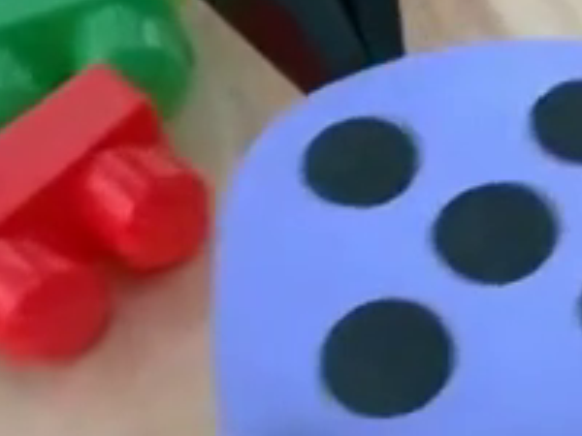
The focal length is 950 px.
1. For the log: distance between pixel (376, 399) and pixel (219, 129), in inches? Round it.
~6 in
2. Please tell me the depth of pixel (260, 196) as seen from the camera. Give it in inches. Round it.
~6 in
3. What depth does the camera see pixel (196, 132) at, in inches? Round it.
~10 in
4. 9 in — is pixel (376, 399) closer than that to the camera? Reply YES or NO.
YES
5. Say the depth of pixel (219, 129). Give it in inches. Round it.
~10 in
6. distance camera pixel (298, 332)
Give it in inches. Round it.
~5 in
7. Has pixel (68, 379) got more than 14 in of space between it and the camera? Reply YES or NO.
NO
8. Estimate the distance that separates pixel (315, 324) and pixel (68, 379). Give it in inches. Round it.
~5 in
